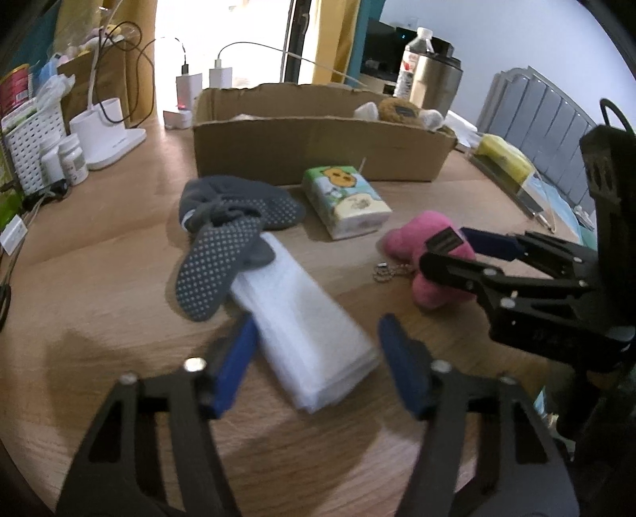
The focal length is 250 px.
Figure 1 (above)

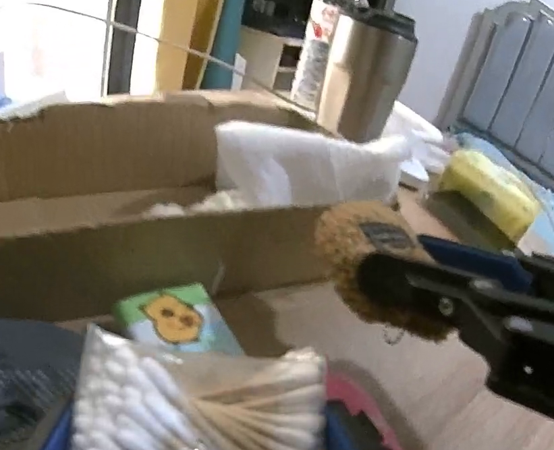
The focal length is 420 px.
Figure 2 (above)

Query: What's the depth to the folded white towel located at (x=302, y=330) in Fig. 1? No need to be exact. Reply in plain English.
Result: Roughly 11 centimeters from the viewpoint.
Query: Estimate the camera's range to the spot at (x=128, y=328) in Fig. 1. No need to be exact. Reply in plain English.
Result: Somewhere near 11 centimeters.
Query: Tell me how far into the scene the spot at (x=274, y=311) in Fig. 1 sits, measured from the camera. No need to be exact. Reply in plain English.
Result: The spot at (x=274, y=311) in Fig. 1 sits about 12 centimeters away.
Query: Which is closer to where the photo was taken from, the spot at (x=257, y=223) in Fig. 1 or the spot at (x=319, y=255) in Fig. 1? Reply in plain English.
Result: The spot at (x=257, y=223) in Fig. 1 is closer to the camera.
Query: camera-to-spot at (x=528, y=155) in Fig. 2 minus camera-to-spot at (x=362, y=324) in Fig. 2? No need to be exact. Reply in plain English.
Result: By about 170 centimeters.
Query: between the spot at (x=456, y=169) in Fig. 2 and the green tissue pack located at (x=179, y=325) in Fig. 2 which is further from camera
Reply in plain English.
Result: The spot at (x=456, y=169) in Fig. 2 sits farther back.
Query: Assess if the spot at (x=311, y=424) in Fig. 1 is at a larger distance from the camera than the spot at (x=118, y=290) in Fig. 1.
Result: no
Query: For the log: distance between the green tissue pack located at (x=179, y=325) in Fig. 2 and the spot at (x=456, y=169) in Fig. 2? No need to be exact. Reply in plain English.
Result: It comes to 39 centimeters.
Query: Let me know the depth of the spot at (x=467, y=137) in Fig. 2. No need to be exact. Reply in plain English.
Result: The depth is 179 centimeters.
